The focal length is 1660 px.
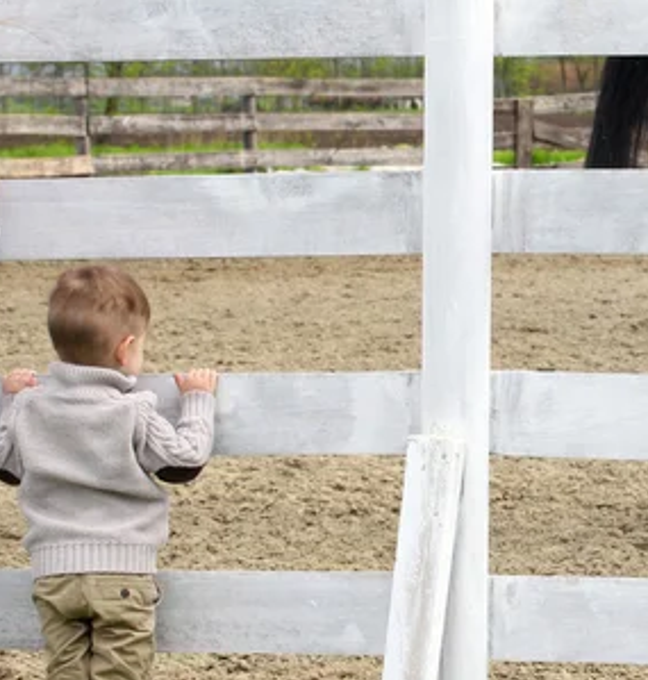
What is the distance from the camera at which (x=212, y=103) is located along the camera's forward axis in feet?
97.5

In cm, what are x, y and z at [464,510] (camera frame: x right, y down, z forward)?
(28, 34, 330)

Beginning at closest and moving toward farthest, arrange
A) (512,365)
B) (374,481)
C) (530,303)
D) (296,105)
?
(374,481), (512,365), (530,303), (296,105)

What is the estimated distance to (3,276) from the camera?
13.3 m

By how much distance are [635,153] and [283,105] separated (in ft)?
77.6

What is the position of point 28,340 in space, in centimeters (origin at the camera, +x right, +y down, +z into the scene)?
(-167, 0, 948)

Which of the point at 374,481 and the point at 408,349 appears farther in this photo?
the point at 408,349

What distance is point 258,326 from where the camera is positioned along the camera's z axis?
9950mm

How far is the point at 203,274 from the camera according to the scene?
13.3 metres

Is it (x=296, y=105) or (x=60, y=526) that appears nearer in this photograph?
(x=60, y=526)

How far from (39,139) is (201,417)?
1996cm

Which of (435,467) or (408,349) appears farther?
(408,349)

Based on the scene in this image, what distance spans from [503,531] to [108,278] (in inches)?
112

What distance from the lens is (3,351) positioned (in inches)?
358

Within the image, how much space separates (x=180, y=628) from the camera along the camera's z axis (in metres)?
3.50

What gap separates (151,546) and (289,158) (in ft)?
48.8

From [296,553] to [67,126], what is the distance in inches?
528

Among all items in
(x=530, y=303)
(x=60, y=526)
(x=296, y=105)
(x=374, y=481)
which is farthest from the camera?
(x=296, y=105)

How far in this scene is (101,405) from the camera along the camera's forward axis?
10.5 ft

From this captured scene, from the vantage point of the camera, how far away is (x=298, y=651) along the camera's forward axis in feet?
11.4

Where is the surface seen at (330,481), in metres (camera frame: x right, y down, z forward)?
(0.03, 0.54, 6.43)

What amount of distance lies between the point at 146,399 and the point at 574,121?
17.7 meters

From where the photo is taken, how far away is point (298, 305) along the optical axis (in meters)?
11.0
